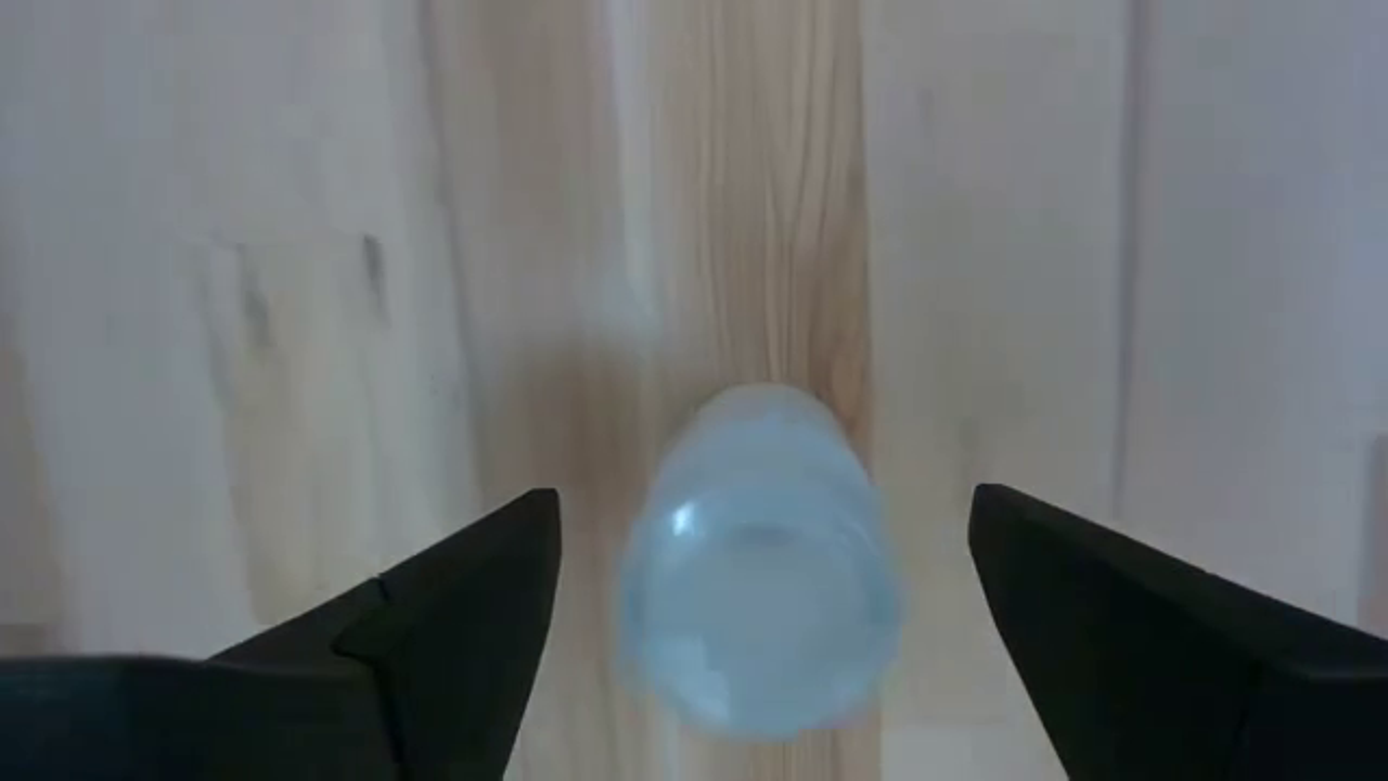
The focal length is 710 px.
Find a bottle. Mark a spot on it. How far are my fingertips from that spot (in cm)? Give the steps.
Where the fingertips would meet: pixel (765, 520), depth ≈ 11.0 cm
Bottle: pixel (757, 567), depth ≈ 7.3 cm
Ahead = object depth − fingertip depth = 7.3 − 11.0 = -3.7 cm
Right of the fingertips ≈ -0.4 cm
Down from the fingertips ≈ -0.2 cm
Total distance = √(ahead² + right² + down²) = √((-3.7)² + (-0.4)² + (-0.2)²) = 3.7 cm
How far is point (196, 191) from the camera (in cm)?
13.7
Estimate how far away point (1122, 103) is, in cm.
11.7
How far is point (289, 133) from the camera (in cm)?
13.3
